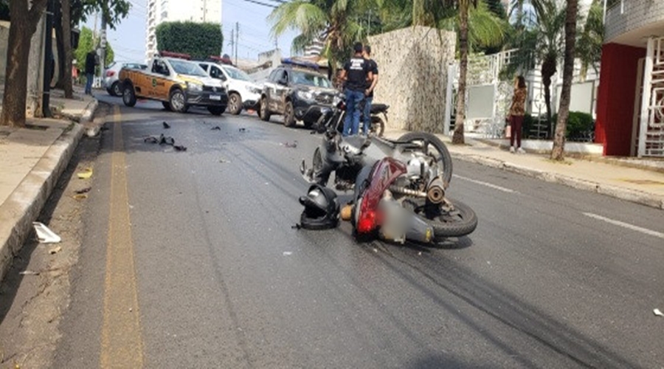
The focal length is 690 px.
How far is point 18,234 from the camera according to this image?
5398mm

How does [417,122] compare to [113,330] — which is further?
[417,122]

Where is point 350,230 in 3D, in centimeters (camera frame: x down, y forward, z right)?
(44, 661, 17)

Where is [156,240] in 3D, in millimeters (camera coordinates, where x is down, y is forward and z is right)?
(480, 5910, -1498)

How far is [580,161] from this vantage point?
50.7 feet

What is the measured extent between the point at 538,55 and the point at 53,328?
18377 mm

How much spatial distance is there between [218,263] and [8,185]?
2916 millimetres

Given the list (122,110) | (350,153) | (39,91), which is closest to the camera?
(350,153)

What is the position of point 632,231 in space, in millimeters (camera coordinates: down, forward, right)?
(507, 7508, 3251)

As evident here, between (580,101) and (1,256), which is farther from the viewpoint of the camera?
(580,101)

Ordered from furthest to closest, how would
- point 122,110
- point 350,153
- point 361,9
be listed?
1. point 361,9
2. point 122,110
3. point 350,153

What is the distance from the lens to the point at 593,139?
18734mm

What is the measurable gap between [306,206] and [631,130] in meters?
13.3

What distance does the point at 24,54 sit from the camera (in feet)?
39.6

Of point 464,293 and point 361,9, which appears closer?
point 464,293

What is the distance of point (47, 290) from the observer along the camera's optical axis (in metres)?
4.63

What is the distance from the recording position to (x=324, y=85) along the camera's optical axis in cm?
2150

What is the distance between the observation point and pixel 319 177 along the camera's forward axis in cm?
742

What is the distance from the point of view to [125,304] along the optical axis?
4340 mm

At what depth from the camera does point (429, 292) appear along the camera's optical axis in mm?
4781

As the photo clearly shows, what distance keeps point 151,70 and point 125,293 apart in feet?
67.0

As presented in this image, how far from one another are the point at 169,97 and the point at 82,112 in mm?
5925

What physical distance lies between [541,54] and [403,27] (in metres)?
8.56
